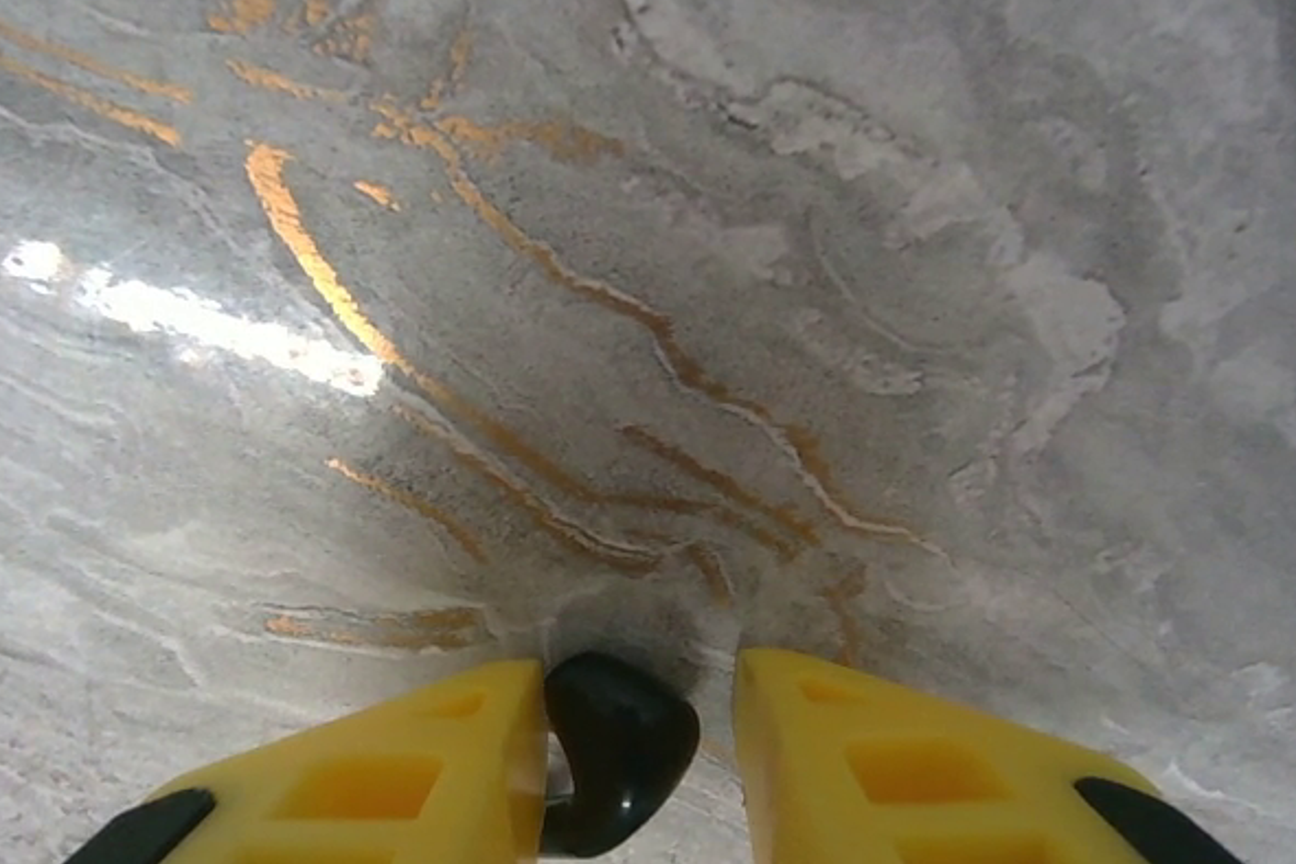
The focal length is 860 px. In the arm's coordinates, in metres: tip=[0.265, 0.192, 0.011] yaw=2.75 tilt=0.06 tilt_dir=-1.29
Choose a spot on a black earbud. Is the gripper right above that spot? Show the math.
Black earbud: at (628, 731)
Going straight down, the gripper lands at: (644, 693)
Gap right in the picture ≈ -0.002 m
Gap up in the picture ≈ 0.002 m
Picture right, in the arm's axes = (cos(yaw), sin(yaw)) = (cos(2.75), sin(2.75)) = (-0.924, 0.382)
Picture up, in the arm's axes = (-sin(yaw), cos(yaw)) = (-0.382, -0.924)
Move = gap right × picture right + gap up × picture up = -0.002 × (-0.924, 0.382) + 0.002 × (-0.382, -0.924) = (0.001, -0.003) m
Target = tip + move = (0.265, 0.192) + (0.001, -0.003) = (0.266, 0.189) m
Distance to move = √(0.001² + (-0.003)²) = 0.003 m
Lined up (within 0.02 m)? 0.003 < 0.02, so yes
